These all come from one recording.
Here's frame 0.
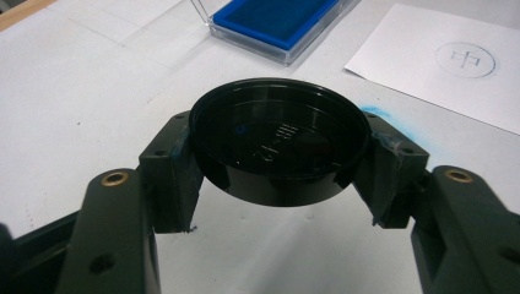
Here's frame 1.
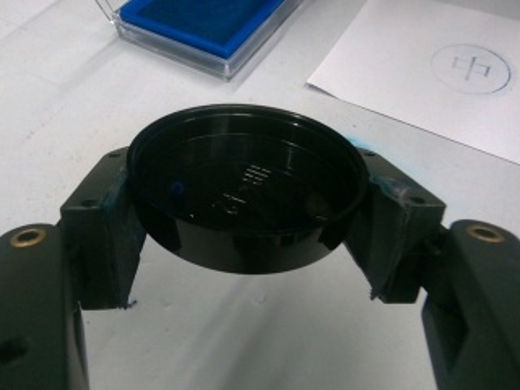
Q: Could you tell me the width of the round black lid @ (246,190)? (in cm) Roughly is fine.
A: 6 centimeters
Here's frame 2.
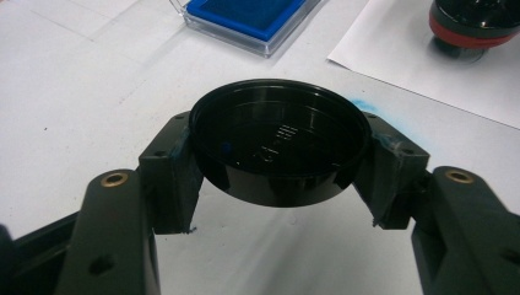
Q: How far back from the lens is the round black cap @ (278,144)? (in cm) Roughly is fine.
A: 10 centimeters
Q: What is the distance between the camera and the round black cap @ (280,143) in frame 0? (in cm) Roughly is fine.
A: 10 centimeters
